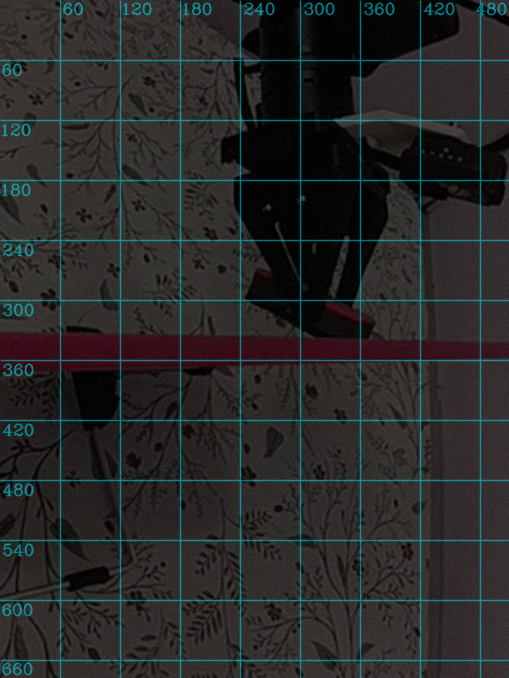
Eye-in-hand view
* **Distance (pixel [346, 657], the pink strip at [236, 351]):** 40.9 centimetres
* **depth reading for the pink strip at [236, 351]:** 12.6 centimetres
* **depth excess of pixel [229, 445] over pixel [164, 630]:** 11.1 centimetres
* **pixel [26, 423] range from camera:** 37.1 centimetres
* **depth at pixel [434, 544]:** 58.4 centimetres
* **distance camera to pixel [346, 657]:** 44.0 centimetres
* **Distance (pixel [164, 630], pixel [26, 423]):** 15.9 centimetres
